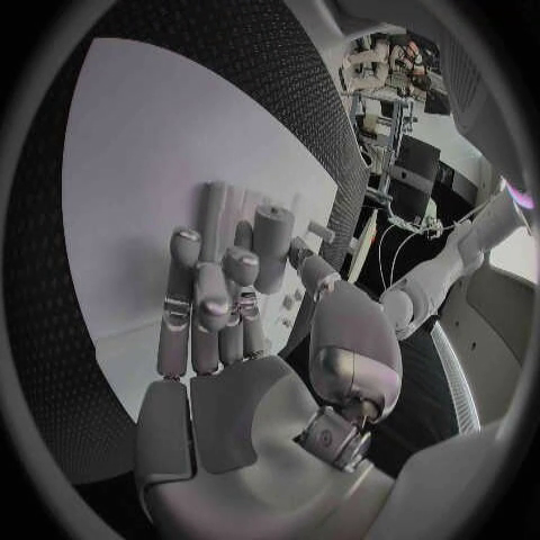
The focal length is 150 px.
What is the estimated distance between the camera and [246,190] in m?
0.136

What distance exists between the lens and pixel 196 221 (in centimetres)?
11.2

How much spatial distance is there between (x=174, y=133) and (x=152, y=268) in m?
0.080

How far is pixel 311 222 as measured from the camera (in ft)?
0.794

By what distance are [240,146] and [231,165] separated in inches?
0.63

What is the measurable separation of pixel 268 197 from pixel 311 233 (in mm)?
136

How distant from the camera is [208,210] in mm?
111

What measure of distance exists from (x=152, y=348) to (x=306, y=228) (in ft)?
0.828

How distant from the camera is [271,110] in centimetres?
11.9

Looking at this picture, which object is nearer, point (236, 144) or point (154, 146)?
point (154, 146)

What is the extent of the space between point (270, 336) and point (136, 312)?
265 mm

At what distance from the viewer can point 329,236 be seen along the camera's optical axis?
8.58 inches

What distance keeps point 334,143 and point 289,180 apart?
5.89 inches

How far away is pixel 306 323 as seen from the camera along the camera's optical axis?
1.841ft

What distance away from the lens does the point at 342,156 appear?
270mm

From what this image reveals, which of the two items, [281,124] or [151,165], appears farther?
[281,124]

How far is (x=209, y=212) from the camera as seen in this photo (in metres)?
0.111

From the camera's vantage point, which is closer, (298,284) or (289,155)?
(289,155)

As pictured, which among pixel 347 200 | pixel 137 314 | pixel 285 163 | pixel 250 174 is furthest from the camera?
pixel 347 200

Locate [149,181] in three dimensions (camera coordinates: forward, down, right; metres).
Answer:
(0.075, -0.046, -0.076)

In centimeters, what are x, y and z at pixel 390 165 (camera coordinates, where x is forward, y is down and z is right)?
(77.1, -59.4, 89.8)

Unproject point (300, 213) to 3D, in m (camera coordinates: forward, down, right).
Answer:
(0.218, -0.067, 0.053)

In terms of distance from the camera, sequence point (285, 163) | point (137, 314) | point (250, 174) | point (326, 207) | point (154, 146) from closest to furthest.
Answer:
point (154, 146) → point (137, 314) → point (250, 174) → point (285, 163) → point (326, 207)
